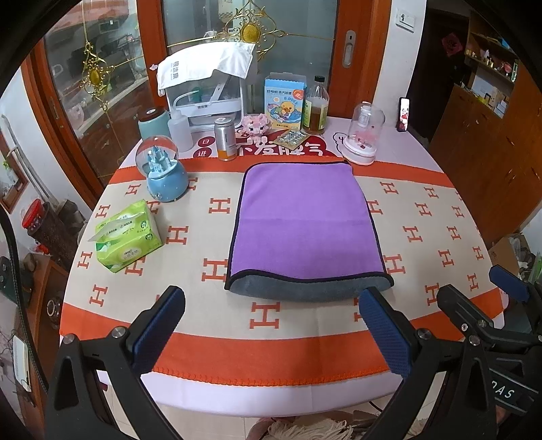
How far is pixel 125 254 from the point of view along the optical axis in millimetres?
323

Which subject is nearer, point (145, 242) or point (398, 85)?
point (145, 242)

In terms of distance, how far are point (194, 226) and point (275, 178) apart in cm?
21.8

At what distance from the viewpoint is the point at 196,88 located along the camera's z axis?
536mm

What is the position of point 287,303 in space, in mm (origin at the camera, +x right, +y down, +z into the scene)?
(30, 121, 327)

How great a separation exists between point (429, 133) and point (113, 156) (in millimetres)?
3619

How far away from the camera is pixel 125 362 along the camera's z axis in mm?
50

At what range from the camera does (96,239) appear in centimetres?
29.9

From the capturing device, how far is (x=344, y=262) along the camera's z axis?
367 mm

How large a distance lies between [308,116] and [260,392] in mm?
701

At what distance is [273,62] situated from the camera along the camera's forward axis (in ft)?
1.918

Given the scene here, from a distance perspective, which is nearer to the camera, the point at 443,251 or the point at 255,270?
the point at 255,270

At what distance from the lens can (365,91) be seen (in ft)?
2.055

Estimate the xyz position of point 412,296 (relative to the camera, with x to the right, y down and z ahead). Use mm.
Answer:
(279, 131, 324)

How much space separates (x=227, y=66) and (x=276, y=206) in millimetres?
417

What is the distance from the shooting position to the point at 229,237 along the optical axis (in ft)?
1.305

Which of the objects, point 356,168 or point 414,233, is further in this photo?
point 356,168
